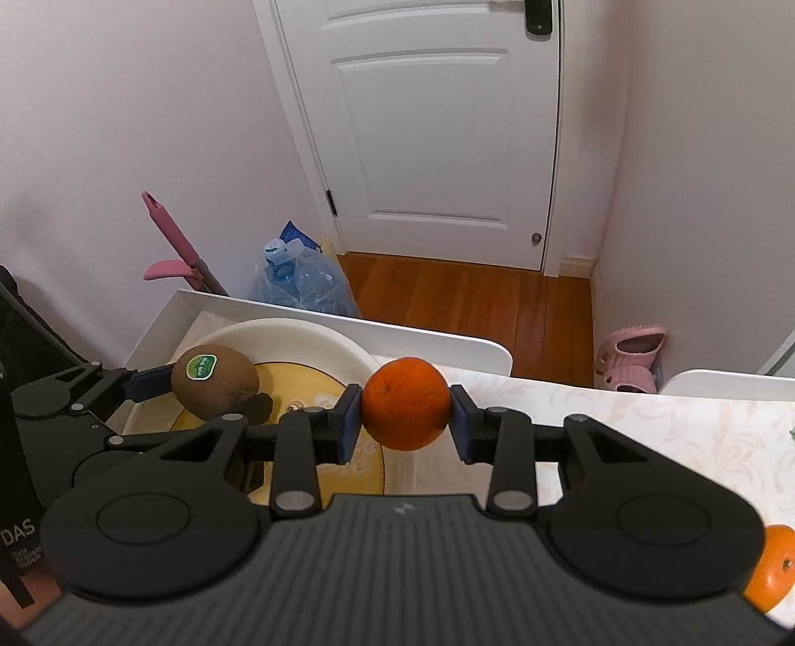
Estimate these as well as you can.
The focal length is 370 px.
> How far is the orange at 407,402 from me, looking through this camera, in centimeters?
12.1cm
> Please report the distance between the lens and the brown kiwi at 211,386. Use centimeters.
19.1cm
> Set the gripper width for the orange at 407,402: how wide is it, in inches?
1.3in
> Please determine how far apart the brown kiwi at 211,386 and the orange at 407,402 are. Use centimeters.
13.3cm
